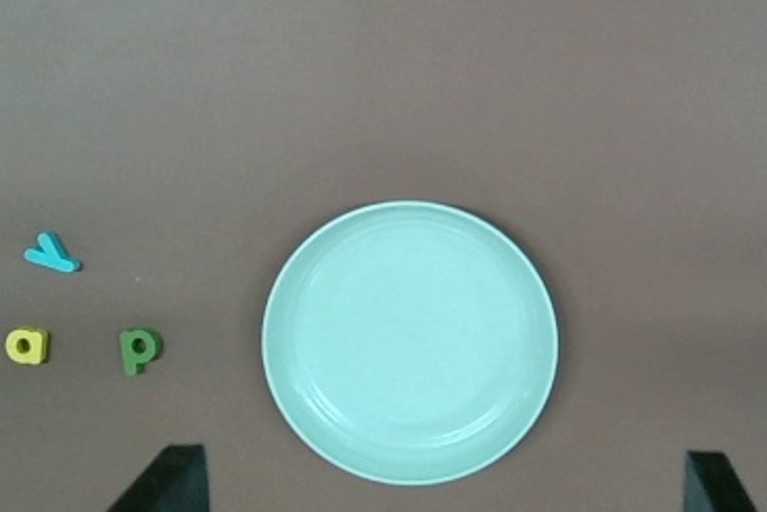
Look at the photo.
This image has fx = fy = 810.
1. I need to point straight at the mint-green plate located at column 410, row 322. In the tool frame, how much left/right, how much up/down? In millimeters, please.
left: 52 mm, down: 89 mm
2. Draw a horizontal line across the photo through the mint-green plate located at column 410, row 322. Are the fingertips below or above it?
below
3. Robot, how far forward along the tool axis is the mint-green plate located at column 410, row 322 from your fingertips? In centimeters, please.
around 39.0 cm
